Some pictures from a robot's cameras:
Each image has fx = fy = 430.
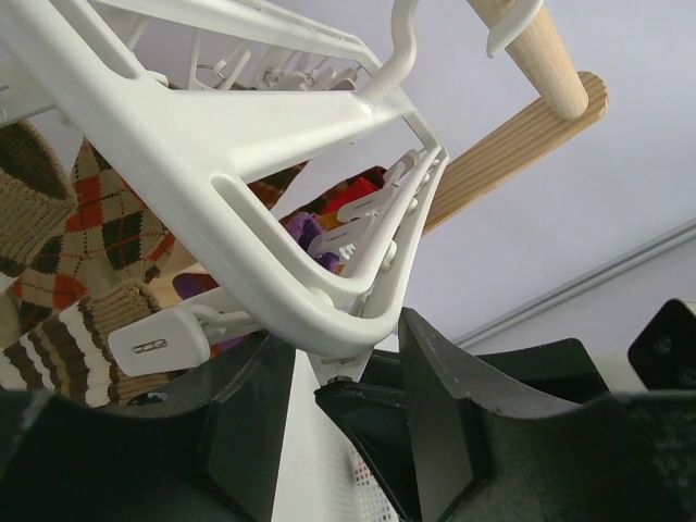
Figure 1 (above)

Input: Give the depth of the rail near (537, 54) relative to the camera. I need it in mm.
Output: 245 millimetres.
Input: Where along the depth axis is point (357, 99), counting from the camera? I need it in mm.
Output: 219 millimetres.
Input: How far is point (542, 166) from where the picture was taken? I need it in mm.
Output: 704 millimetres.
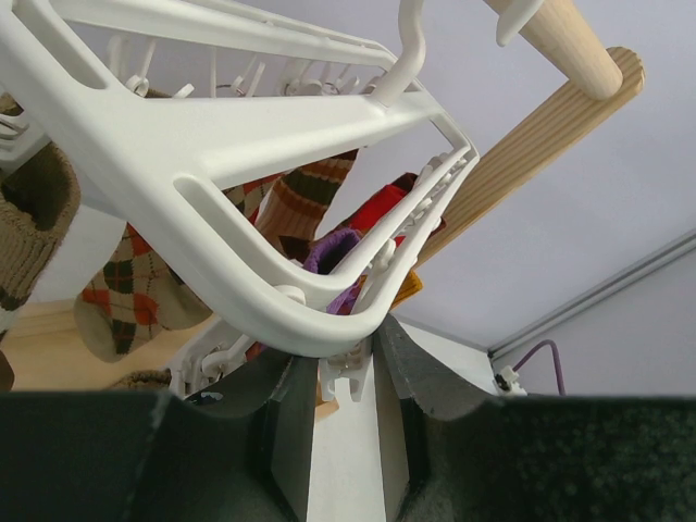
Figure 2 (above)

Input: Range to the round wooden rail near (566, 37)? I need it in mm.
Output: 238 millimetres.
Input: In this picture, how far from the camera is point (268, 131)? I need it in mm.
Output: 132 millimetres.
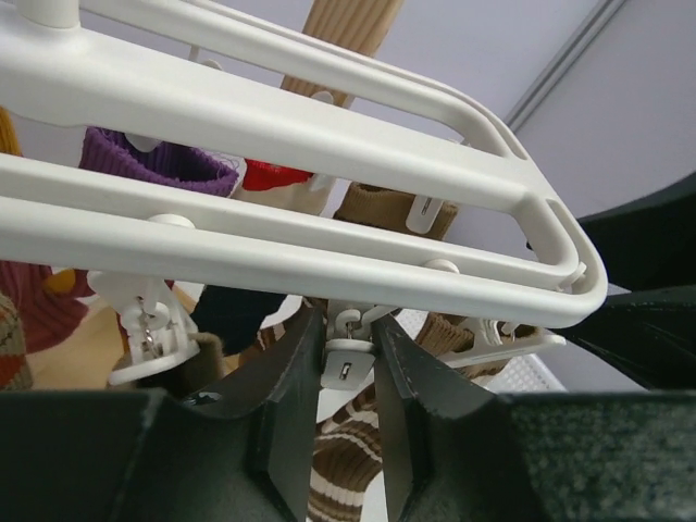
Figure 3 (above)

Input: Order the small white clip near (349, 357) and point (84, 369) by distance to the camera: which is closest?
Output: The small white clip near (349, 357).
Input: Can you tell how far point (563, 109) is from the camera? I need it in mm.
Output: 820 millimetres.
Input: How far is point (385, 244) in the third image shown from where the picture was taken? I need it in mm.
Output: 113 millimetres.
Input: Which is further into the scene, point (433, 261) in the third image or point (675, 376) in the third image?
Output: Point (675, 376) in the third image.
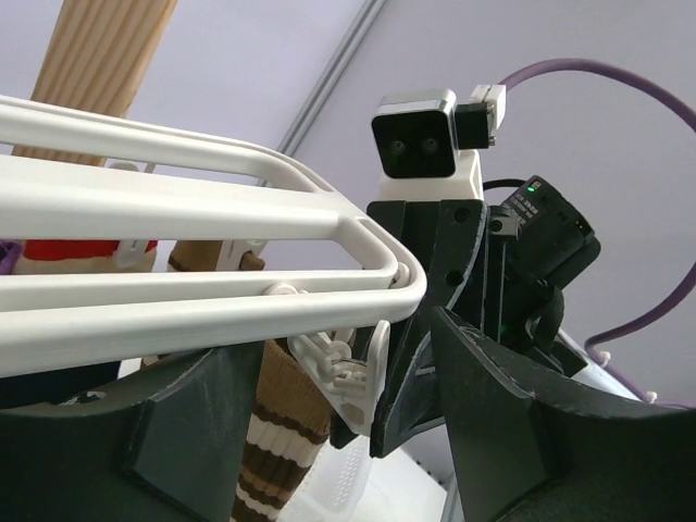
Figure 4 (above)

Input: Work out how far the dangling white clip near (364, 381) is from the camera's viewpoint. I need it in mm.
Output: 151 millimetres.
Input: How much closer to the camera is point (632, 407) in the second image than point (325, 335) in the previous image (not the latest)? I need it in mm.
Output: 102 millimetres.
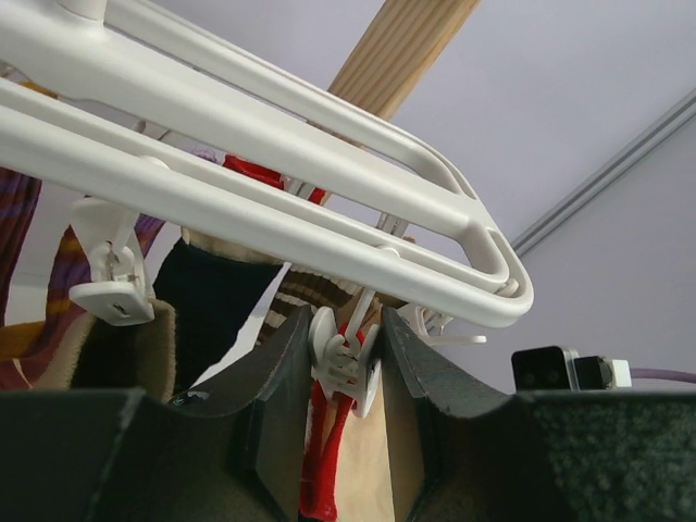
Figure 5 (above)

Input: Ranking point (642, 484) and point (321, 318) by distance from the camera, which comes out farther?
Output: Point (321, 318).
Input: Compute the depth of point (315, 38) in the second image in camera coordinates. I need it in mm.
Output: 243 millimetres.
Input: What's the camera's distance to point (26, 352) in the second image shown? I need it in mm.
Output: 467 millimetres.
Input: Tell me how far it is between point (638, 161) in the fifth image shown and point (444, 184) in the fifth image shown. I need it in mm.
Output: 764 millimetres.
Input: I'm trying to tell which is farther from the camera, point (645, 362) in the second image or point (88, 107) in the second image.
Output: Point (645, 362) in the second image.
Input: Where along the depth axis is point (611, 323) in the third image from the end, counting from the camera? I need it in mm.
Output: 178 millimetres.
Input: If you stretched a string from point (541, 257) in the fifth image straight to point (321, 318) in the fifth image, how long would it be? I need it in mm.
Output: 858 millimetres.
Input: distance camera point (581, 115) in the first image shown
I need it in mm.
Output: 349 millimetres.
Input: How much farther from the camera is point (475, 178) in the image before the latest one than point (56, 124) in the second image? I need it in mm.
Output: 144 millimetres.
